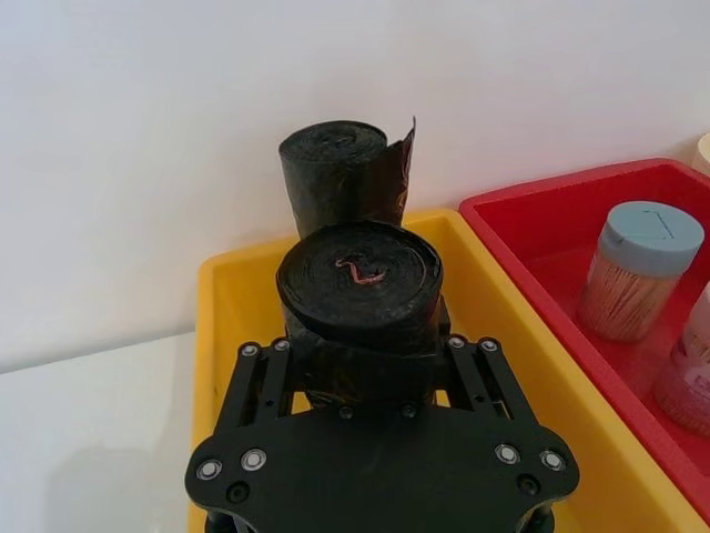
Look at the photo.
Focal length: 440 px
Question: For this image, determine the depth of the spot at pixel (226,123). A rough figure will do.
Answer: Around 0.26 m.

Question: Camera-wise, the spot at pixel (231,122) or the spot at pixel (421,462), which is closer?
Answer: The spot at pixel (421,462) is nearer.

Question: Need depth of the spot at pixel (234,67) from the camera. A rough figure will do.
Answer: I'd estimate 0.25 m.

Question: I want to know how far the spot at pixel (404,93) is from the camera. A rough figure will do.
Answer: It's roughly 0.28 m from the lens.

